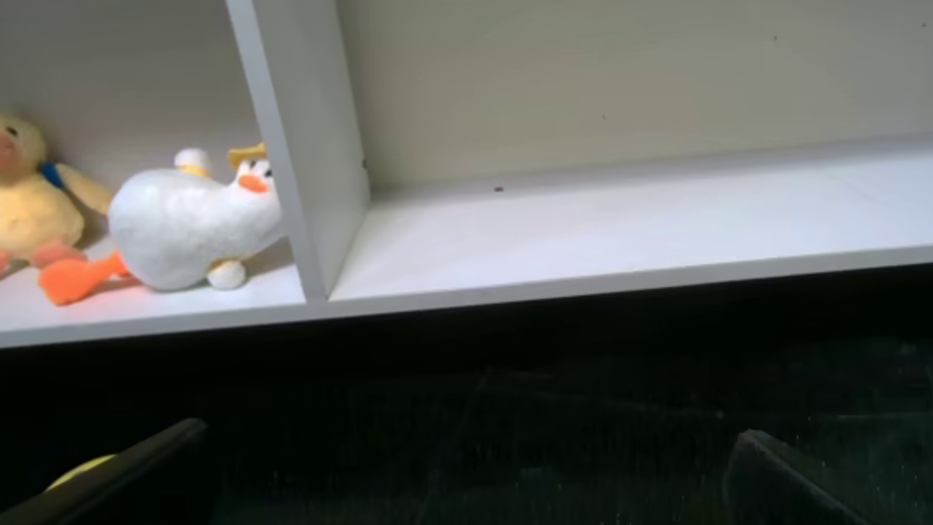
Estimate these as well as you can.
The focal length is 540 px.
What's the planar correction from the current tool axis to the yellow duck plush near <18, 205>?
Left by 329 millimeters, down by 66 millimeters

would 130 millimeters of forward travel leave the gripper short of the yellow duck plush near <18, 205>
Yes

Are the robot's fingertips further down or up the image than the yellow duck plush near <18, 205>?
Down

